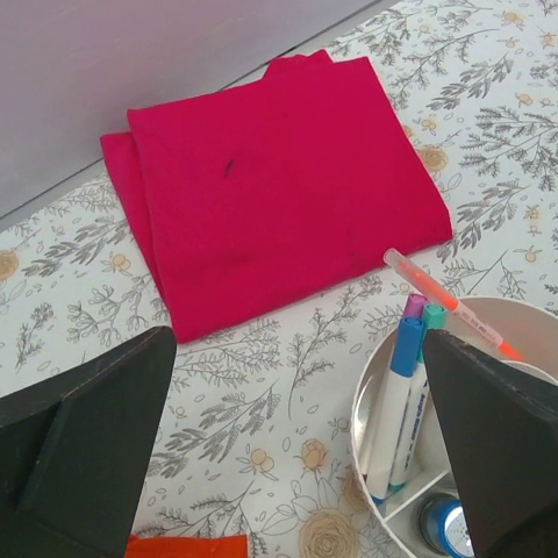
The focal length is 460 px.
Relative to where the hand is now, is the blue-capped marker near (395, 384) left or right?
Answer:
My answer: right.
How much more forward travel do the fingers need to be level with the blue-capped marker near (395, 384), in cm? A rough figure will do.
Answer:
About 3 cm along the axis.
